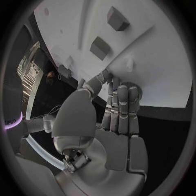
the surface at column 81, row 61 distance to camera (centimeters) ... 13
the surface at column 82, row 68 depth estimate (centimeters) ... 16
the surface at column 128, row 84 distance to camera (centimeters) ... 11
